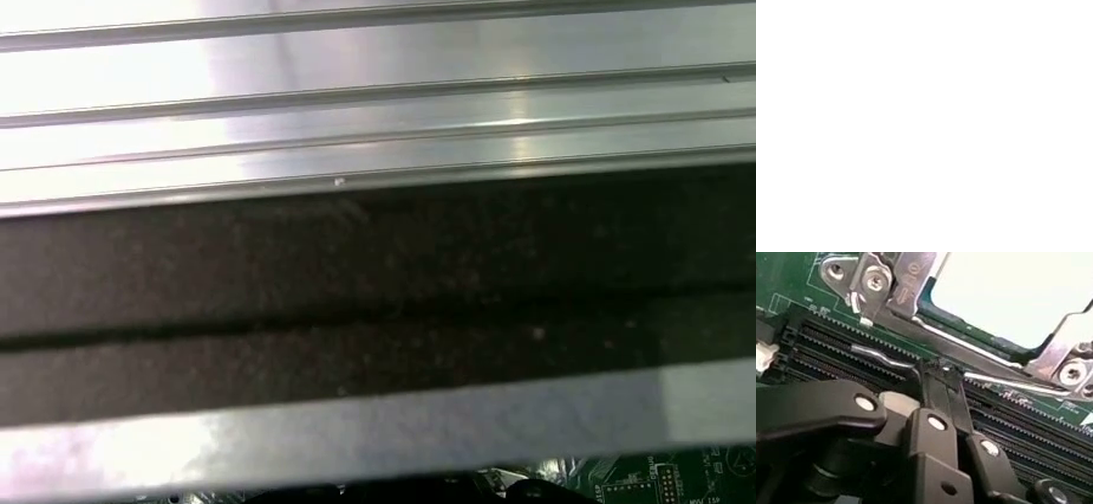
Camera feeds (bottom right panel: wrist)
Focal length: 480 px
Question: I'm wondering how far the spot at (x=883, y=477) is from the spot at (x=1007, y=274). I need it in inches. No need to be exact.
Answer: 3

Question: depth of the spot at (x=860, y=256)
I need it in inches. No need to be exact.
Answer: 6

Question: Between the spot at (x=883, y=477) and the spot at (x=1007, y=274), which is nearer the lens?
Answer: spot at (x=883, y=477)

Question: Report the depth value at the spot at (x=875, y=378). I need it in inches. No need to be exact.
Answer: 7

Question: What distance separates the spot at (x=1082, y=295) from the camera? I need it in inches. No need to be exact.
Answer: 6

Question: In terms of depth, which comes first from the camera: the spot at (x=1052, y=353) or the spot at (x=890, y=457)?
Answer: spot at (x=890, y=457)

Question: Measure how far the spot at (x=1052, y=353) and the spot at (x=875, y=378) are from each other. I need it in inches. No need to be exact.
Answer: 2

